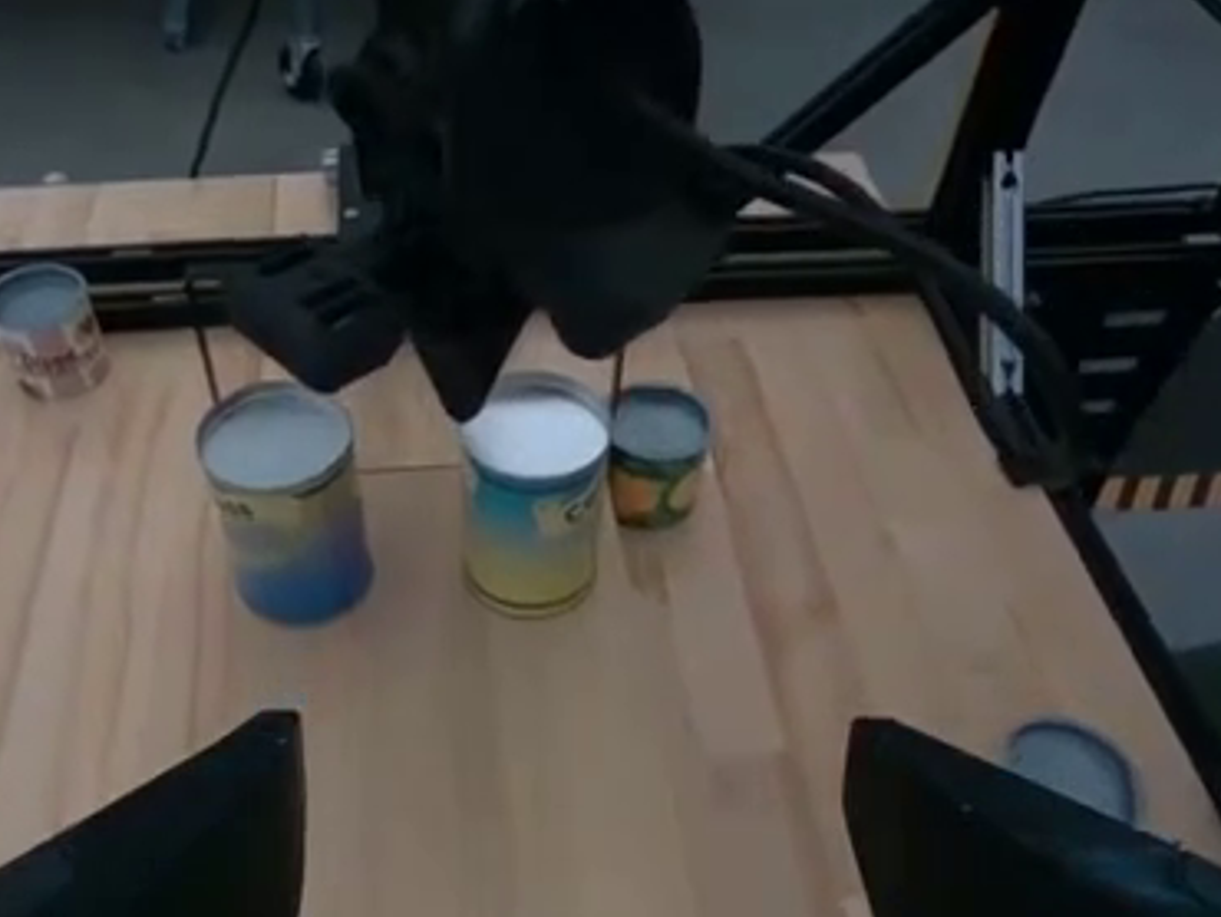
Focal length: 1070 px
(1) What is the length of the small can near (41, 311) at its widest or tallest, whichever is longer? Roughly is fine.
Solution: 3 inches
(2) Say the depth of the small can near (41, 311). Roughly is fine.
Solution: 26 inches
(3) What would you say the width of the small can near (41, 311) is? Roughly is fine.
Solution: 2 inches
